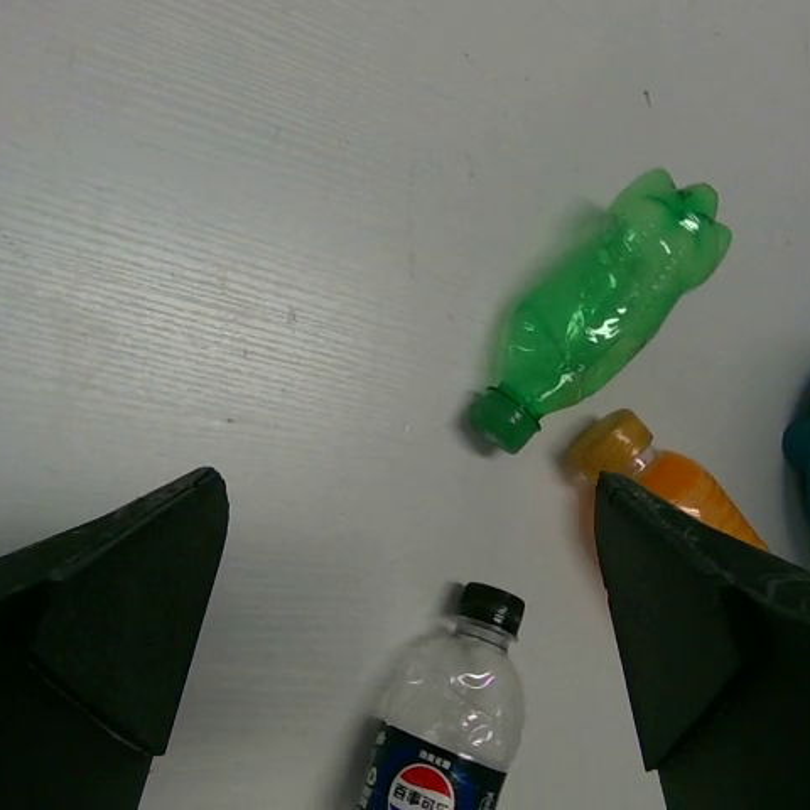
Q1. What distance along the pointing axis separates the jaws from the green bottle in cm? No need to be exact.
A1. 15 centimetres

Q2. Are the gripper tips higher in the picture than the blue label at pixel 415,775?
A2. yes

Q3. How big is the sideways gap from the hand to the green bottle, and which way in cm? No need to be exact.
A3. right 8 centimetres

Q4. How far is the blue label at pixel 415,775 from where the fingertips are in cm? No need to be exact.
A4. 17 centimetres

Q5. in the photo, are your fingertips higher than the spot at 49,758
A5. yes

